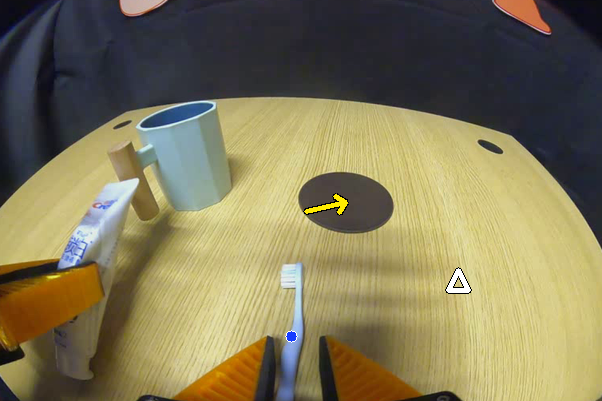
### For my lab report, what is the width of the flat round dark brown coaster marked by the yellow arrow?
0.087 m

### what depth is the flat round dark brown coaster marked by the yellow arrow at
0.221 m

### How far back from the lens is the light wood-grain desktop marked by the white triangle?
0.161 m

